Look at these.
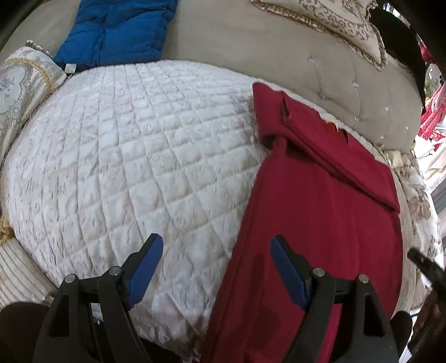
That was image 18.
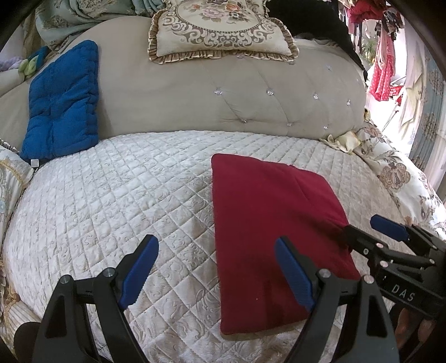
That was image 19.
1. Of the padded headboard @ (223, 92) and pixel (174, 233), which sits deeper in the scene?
Looking at the padded headboard @ (223, 92) and pixel (174, 233), the one further back is the padded headboard @ (223, 92).
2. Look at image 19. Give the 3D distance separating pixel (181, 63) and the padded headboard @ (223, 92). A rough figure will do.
The segment joining pixel (181, 63) and the padded headboard @ (223, 92) has a length of 17 cm.
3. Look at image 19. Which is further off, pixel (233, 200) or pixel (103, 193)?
Looking at pixel (233, 200) and pixel (103, 193), the one further back is pixel (103, 193).
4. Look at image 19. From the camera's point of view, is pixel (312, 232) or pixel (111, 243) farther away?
Between pixel (312, 232) and pixel (111, 243), the one that lies farther from the camera is pixel (111, 243).
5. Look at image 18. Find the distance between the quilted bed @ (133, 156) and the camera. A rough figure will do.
The distance from the camera to the quilted bed @ (133, 156) comes out to 18 cm.
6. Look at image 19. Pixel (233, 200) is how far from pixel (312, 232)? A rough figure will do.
The estimated distance from pixel (233, 200) to pixel (312, 232) is 11 cm.
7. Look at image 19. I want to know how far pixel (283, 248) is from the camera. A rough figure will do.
From the lens, pixel (283, 248) is about 9 cm away.
